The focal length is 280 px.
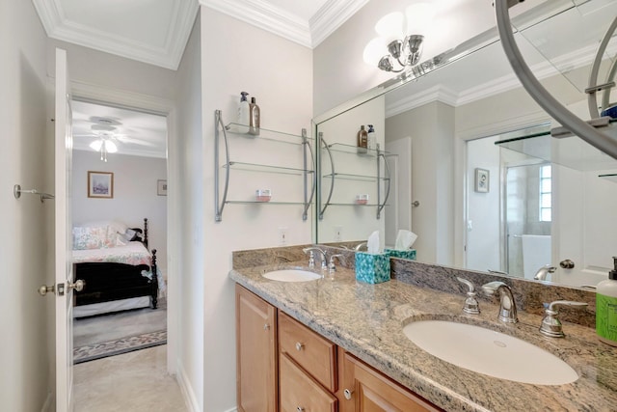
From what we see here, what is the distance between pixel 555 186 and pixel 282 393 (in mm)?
1295

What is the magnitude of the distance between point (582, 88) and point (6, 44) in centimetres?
211

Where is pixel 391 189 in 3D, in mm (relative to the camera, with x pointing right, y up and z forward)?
(461, 91, 1542)

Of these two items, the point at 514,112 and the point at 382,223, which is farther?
the point at 382,223

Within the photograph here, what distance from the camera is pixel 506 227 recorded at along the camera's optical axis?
1.05 m

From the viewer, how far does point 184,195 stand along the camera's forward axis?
207 centimetres

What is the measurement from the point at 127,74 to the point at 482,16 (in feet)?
7.54

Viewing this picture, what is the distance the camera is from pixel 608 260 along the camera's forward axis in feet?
2.72

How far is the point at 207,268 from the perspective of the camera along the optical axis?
5.30 feet

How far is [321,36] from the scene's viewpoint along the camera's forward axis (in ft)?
6.41

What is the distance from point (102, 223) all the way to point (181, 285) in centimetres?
395

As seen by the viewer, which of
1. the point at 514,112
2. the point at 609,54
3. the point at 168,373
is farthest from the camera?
the point at 168,373

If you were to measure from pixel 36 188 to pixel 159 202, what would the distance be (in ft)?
14.8

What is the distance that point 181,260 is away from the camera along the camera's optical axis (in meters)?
2.18

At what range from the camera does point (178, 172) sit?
225 cm

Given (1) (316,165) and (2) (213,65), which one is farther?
(1) (316,165)

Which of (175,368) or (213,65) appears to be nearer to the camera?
(213,65)

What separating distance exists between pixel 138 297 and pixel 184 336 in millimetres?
2075

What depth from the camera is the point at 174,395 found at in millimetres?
2029

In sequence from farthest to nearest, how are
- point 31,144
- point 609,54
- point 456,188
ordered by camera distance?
point 31,144, point 456,188, point 609,54

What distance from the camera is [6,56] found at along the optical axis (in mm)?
1168

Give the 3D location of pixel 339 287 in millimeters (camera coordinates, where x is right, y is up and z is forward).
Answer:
(150, -388, 1338)

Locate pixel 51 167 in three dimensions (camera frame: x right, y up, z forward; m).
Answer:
(-1.74, 0.26, 1.89)
